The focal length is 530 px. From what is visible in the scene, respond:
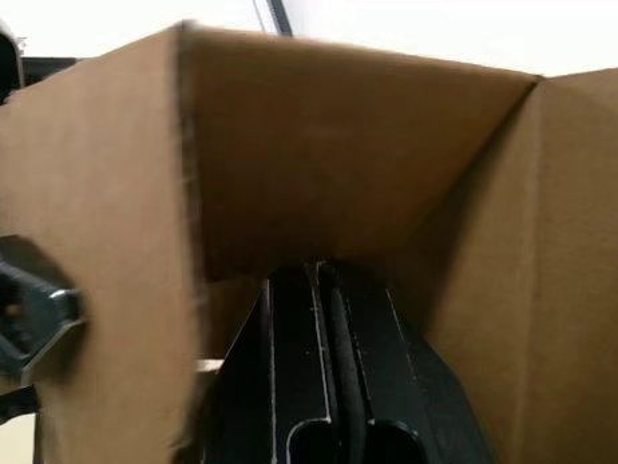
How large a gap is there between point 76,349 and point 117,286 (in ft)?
0.071

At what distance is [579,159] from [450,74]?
2.5cm

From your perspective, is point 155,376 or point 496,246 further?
point 496,246

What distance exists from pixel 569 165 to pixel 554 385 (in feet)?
0.112

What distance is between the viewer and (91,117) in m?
0.064

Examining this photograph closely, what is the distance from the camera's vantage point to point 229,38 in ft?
0.190

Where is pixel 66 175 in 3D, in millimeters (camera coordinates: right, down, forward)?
(-35, -8, 72)

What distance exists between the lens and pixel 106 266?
6.7 cm

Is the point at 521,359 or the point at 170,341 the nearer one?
the point at 170,341

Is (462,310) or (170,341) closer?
(170,341)

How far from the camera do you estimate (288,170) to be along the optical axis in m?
0.075

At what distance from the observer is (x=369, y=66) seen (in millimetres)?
64

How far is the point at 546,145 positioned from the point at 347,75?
0.035 meters

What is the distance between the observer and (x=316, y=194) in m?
0.081

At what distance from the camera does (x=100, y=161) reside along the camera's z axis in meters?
0.063

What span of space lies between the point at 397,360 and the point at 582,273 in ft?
0.109

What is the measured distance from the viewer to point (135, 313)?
0.062 metres

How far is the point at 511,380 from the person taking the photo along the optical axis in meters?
0.088

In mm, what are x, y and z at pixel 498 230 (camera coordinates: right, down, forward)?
(31, 0, 88)

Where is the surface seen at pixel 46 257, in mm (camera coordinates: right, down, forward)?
(-43, 4, 83)

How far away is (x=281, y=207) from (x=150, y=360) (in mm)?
32
